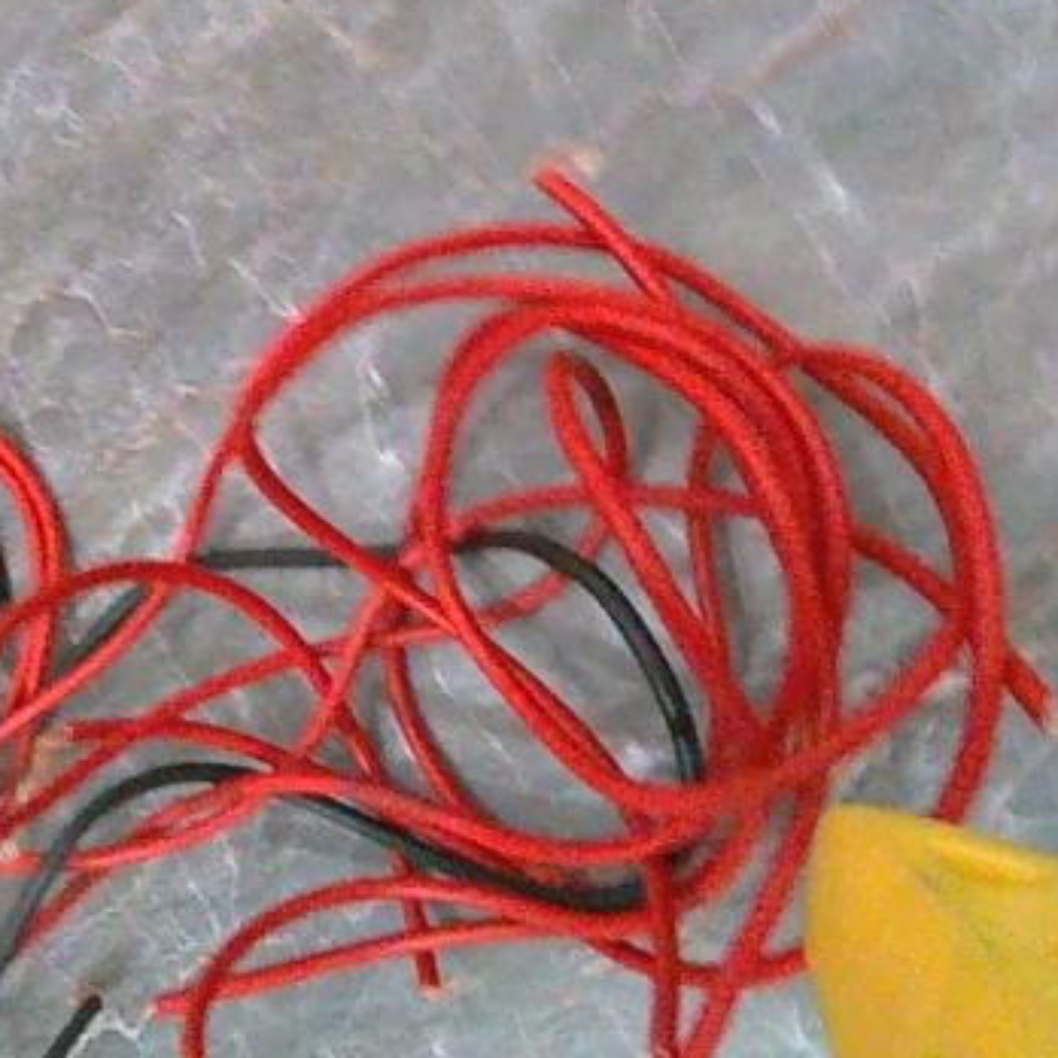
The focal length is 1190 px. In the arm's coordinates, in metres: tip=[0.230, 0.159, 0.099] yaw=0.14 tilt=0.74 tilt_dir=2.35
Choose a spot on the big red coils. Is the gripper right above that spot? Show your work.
Big red coils: at (813, 533)
Going straight down, the gripper lands at: (679, 726)
Offset right in the image ≈ 0.023 m
Offset up in the image ≈ 0.027 m
Image right, in the arm's axes = (cos(yaw), sin(yaw)) = (cos(0.14), sin(0.14)) = (0.990, 0.140)
Image up, in the arm's axes = (-sin(yaw), cos(yaw)) = (-0.140, 0.990)
Move = offset right × image right + offset up × image up = 0.023 × (0.990, 0.140) + 0.027 × (-0.140, 0.990) = (0.019, 0.030) m
New position = tip + move = (0.230, 0.159) + (0.019, 0.030) = (0.249, 0.189) m
Length of the move = √(0.019² + 0.030²) = 0.036 m
Lined up (within 0.02 m)? 0.036 ≥ 0.02, so no
